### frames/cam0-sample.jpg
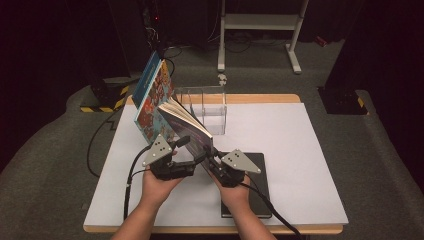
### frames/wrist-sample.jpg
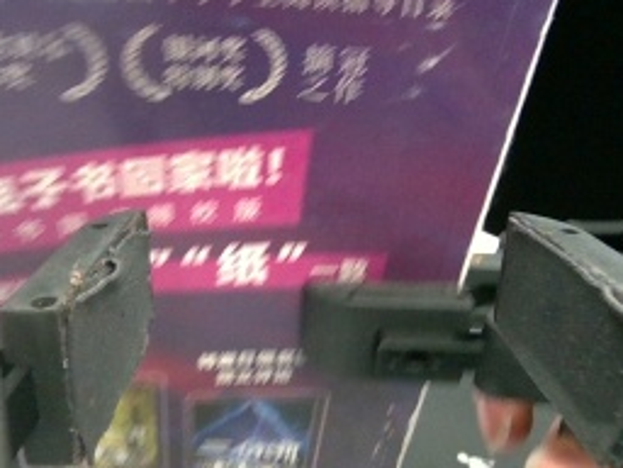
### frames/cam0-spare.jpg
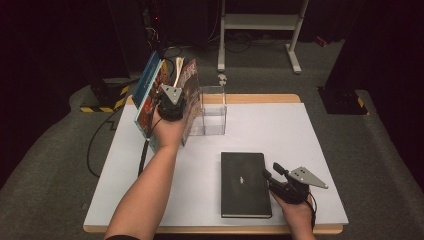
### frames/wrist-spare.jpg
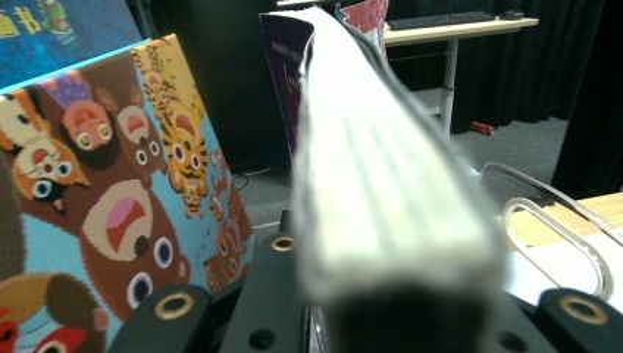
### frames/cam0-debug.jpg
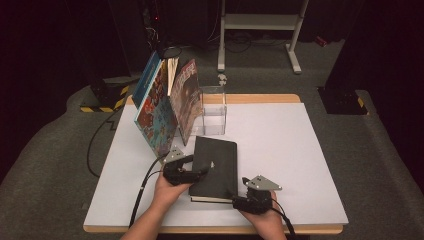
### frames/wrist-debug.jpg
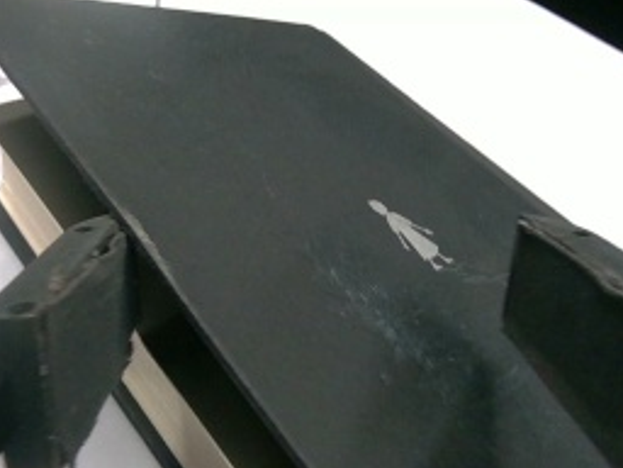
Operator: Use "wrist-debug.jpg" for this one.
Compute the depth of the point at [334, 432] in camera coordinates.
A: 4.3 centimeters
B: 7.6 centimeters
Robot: B: 7.6 centimeters
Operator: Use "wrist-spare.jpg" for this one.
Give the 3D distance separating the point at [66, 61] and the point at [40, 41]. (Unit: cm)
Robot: 0.8 centimeters
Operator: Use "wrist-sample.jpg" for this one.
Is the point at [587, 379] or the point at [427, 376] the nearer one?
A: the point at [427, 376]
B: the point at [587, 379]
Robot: B: the point at [587, 379]
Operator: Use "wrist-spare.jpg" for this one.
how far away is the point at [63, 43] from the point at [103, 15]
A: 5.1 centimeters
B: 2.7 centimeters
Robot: B: 2.7 centimeters
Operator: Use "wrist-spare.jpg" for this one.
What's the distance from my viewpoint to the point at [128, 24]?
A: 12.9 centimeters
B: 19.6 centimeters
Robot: A: 12.9 centimeters
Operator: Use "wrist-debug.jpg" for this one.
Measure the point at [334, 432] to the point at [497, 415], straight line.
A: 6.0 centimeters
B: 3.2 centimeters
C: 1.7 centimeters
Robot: B: 3.2 centimeters
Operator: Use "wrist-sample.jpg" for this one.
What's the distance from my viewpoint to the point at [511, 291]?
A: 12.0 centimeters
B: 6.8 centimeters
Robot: A: 12.0 centimeters
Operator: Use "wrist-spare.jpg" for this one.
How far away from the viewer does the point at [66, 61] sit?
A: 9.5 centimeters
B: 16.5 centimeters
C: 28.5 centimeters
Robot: A: 9.5 centimeters
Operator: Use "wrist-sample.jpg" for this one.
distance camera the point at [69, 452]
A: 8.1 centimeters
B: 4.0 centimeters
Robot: A: 8.1 centimeters
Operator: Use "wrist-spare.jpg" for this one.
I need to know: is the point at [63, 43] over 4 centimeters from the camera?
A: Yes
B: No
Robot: A: Yes
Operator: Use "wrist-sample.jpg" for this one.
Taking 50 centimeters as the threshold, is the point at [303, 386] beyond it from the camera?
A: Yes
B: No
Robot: B: No
